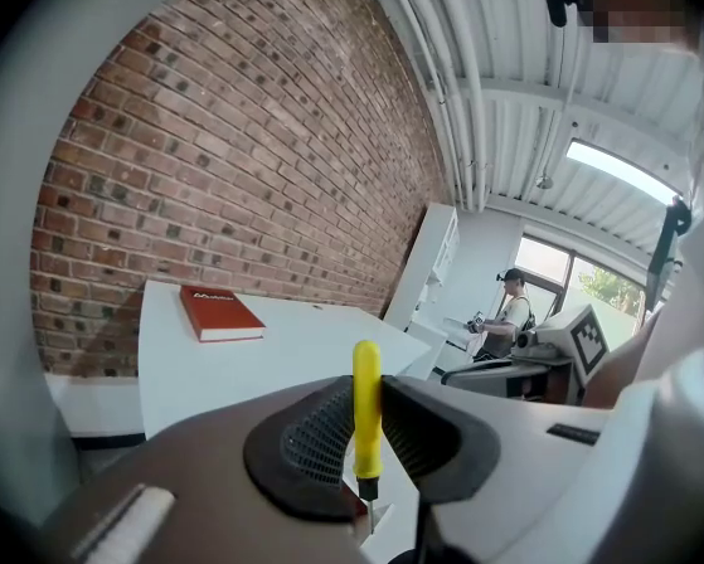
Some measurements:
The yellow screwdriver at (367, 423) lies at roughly 9.8cm from the camera.
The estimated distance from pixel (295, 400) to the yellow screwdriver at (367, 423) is 5.2cm.
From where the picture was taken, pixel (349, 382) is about 10.2cm away.
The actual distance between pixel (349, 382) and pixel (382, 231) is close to 137.3cm.
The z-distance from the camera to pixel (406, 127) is 113.7cm.
